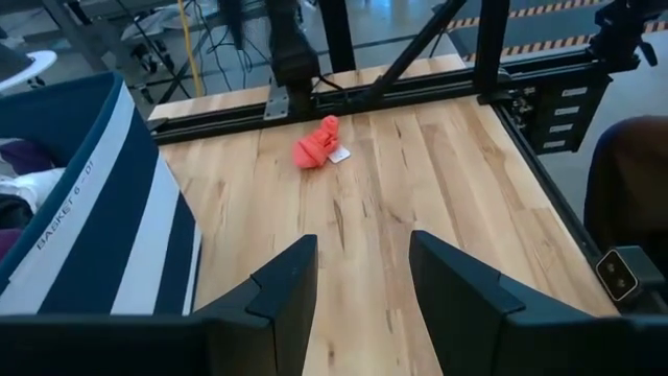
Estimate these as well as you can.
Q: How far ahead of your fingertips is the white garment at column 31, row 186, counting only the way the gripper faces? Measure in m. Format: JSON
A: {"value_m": 0.229}
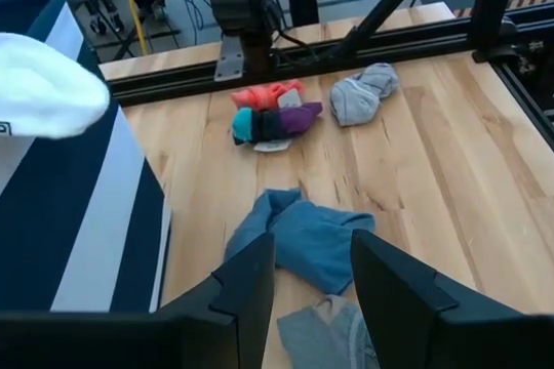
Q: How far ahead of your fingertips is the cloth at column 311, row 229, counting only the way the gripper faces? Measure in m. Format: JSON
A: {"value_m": 0.212}
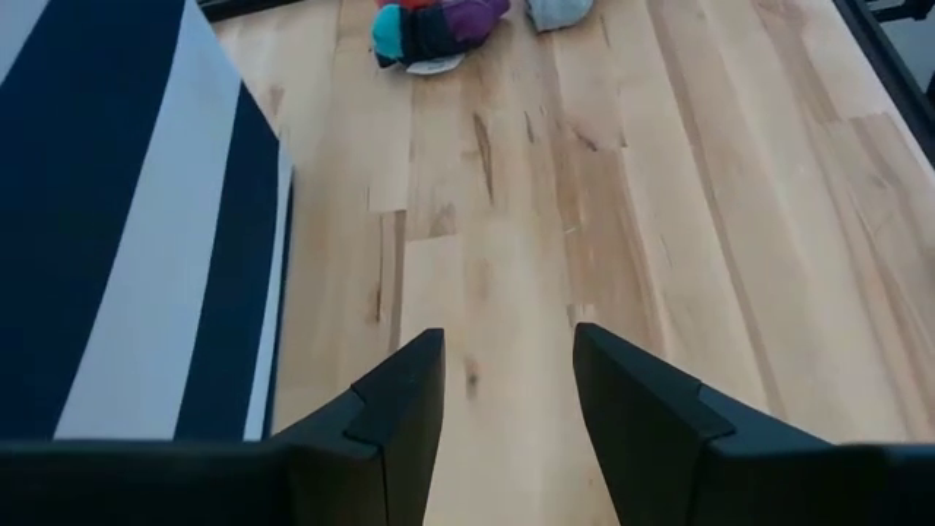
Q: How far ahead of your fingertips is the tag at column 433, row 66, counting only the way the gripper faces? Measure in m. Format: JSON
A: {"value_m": 0.404}
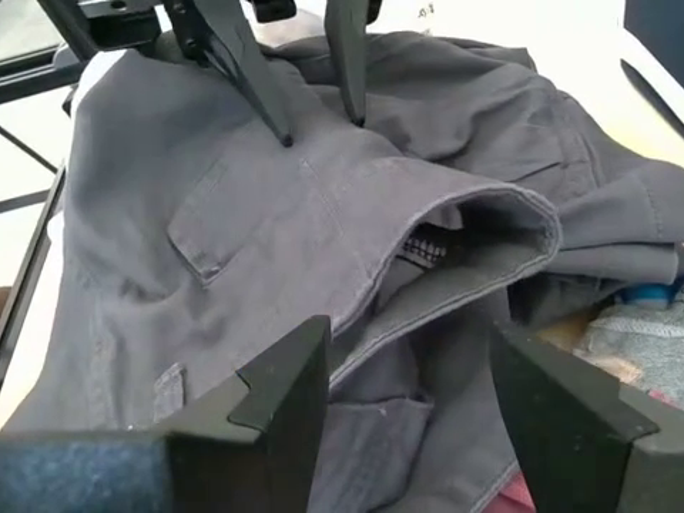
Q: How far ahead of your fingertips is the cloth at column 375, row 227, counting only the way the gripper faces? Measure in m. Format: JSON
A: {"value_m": 0.043}
